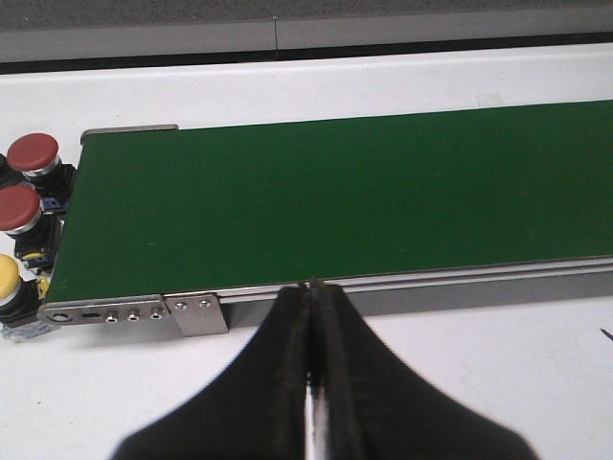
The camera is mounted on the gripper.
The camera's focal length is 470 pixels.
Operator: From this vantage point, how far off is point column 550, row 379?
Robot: Looks like 34.5 centimetres.
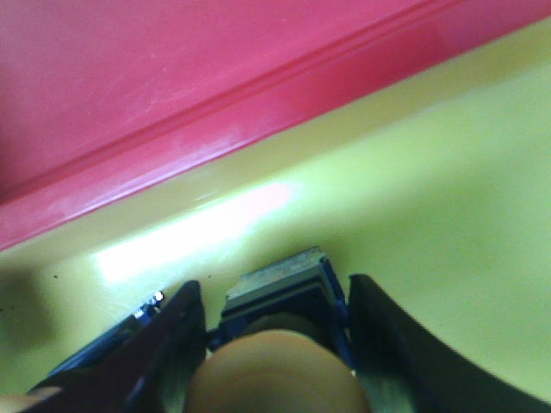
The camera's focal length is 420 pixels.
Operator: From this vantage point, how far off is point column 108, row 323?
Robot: Looks like 17.4 centimetres.
